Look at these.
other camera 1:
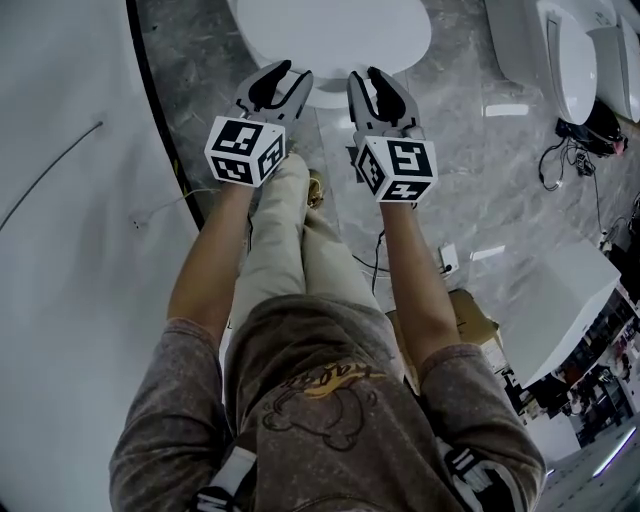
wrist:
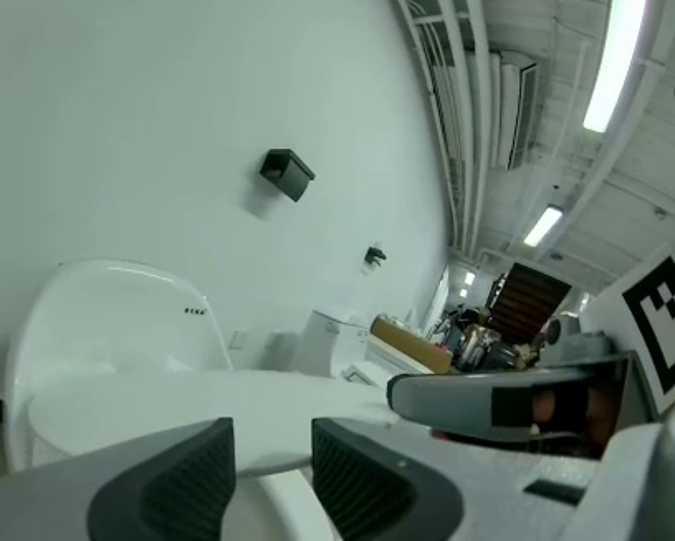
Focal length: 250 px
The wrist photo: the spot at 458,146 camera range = 2.5 m
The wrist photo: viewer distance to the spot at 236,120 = 0.7 m
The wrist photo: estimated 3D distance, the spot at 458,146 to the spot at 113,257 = 3.1 m
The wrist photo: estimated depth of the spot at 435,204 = 3.1 m
